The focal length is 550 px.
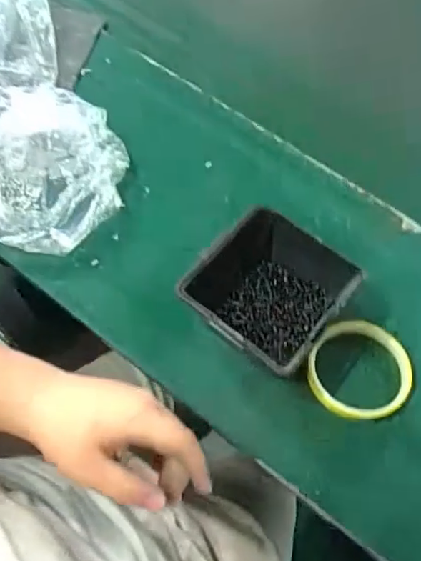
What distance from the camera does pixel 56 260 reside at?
1.732ft

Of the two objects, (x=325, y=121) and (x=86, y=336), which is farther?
(x=325, y=121)

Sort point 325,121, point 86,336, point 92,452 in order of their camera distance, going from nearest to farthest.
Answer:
point 92,452 < point 86,336 < point 325,121

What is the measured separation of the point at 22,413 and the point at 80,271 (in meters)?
0.176

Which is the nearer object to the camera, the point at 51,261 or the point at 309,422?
the point at 309,422

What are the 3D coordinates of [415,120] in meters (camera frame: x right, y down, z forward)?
(0.331, -0.257, 0.897)

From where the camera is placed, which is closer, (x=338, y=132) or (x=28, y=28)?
(x=28, y=28)

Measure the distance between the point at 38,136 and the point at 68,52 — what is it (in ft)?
0.605

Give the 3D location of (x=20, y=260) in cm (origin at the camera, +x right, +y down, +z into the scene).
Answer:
(-18.1, -1.8, 52.5)

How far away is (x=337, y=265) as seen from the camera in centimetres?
47.8

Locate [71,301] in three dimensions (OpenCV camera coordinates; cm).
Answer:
(-13.0, 2.0, 51.2)

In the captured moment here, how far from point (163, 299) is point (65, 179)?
173 mm

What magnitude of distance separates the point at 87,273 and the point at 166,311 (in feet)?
0.296

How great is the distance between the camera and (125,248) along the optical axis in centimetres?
53.5

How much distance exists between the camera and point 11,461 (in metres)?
0.464

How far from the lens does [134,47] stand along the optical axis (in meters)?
0.683

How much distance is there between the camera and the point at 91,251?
0.532 meters

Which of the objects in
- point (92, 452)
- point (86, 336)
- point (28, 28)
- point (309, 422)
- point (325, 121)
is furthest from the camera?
point (325, 121)

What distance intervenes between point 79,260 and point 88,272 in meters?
0.016

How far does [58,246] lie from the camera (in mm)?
527

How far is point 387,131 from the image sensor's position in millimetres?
920

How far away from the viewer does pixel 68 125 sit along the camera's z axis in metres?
0.569

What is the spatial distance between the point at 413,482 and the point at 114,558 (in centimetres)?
25.4
